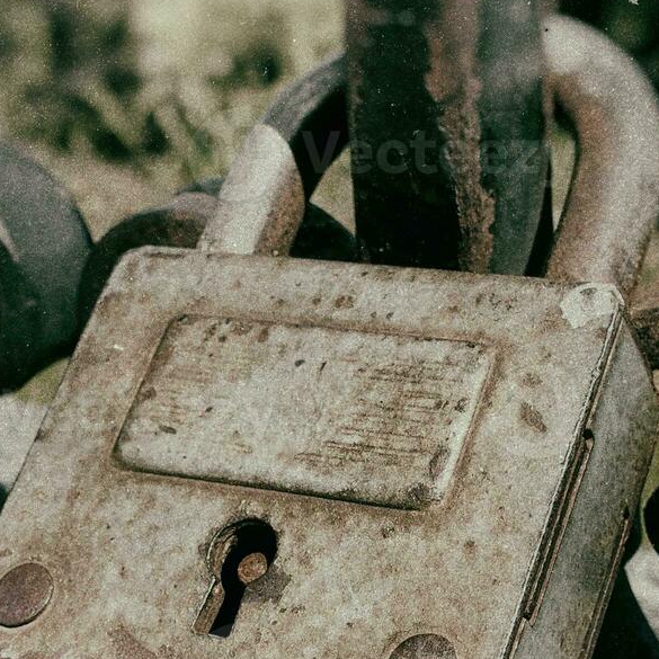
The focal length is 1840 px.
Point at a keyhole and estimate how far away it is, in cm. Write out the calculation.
Pixel: (236, 572)
Edge pixels: (207, 634), (259, 522)
Apparent size = √((259 - 207)² + (634 - 522)²) = 123 px
Actual size ≈ 1.5 cm
Depth = focal length × actual size / apparent size = 1840 × 1.5 / 123 = 22.4 cm
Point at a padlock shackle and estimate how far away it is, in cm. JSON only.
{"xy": [593, 185], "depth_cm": 24.8}
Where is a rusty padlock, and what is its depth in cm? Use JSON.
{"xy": [340, 481], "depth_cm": 21.5}
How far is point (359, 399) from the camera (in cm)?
22.0
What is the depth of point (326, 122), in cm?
26.8
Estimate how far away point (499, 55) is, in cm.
23.2
